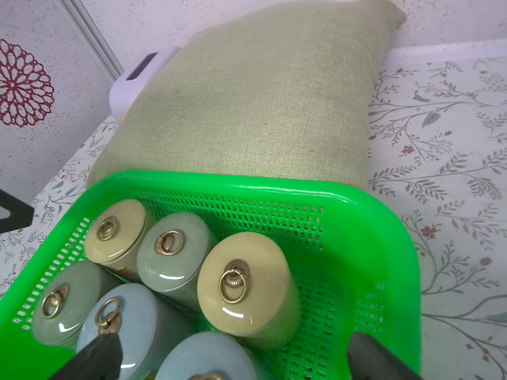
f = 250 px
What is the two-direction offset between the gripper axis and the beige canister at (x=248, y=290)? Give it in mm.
9 mm right / 45 mm down
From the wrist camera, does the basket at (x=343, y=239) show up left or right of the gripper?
right
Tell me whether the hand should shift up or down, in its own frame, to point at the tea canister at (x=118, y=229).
down
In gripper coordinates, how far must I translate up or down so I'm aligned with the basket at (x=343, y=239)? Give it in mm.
38 mm down
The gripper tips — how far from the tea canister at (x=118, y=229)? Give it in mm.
approx. 227 mm
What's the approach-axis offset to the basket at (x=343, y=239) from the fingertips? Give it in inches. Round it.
approx. 5 in
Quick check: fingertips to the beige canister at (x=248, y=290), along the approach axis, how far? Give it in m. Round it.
approx. 0.08 m
